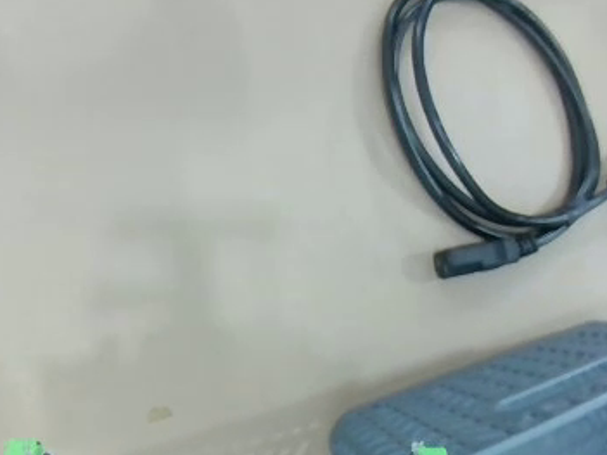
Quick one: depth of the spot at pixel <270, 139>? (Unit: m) 0.325 metres
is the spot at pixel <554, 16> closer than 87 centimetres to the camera yes
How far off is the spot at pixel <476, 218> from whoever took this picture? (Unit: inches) 13.7 inches
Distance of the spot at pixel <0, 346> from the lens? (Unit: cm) 28.6 centimetres
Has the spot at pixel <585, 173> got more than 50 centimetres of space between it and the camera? no
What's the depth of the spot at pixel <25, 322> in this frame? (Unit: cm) 29.0 centimetres
